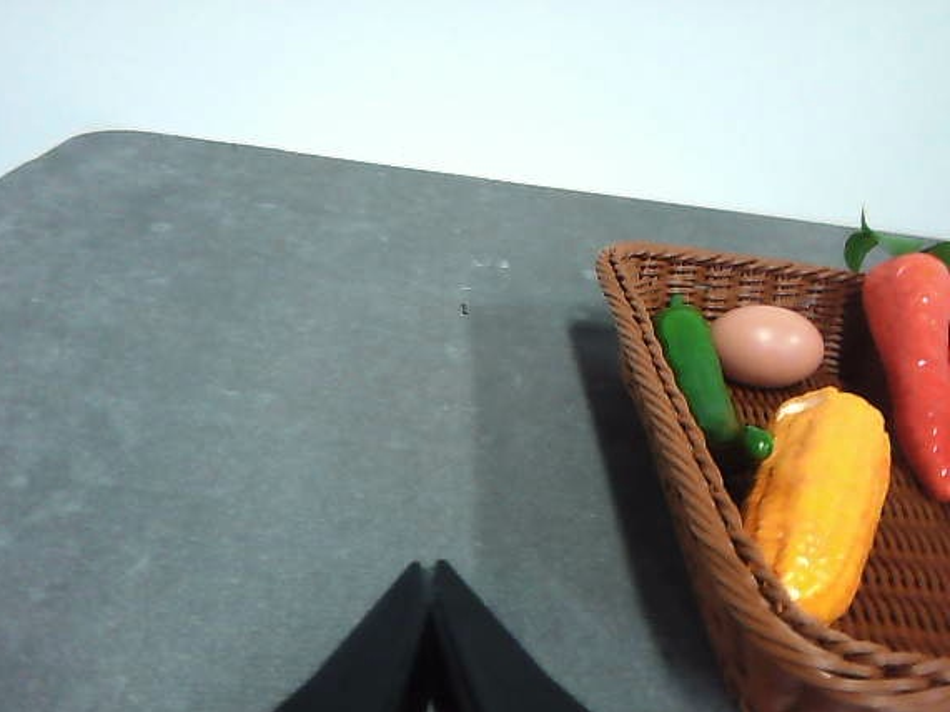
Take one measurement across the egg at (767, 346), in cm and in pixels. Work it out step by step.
Actual span ≈ 4.6 cm
Opposite edges: (767, 305), (767, 386)
Span in pixels = 386 − 305 = 81 px
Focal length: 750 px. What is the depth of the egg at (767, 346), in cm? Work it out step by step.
Distance = focal length × actual span ÷ span in pixels = 750 × 4.6 ÷ 81 = 42.6 cm
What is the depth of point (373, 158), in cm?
74.9
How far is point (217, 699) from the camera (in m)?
0.242
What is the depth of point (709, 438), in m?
0.339
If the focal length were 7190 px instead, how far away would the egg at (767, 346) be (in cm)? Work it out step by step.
Distance = focal length × actual span ÷ span in pixels = 7190 × 4.6 ÷ 81 = 408.3 cm
